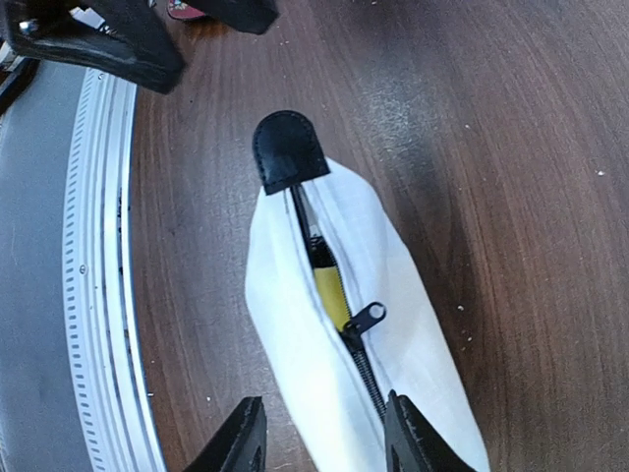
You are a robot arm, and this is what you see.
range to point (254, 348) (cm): 24
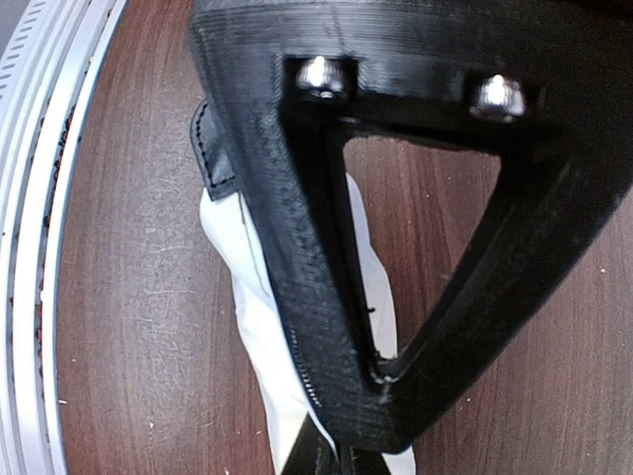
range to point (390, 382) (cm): 6
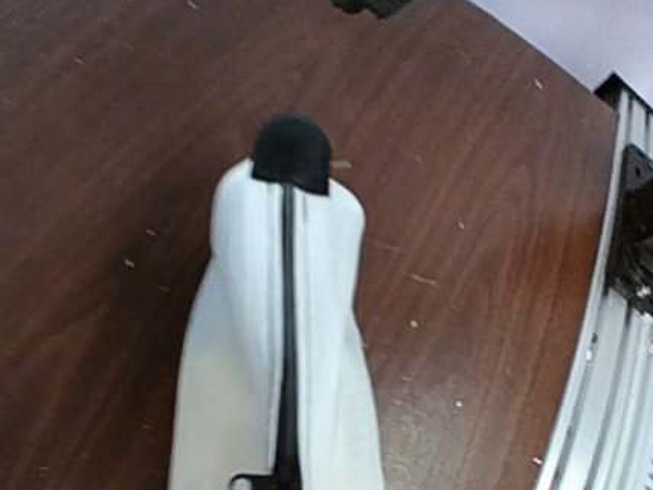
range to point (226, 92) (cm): 34
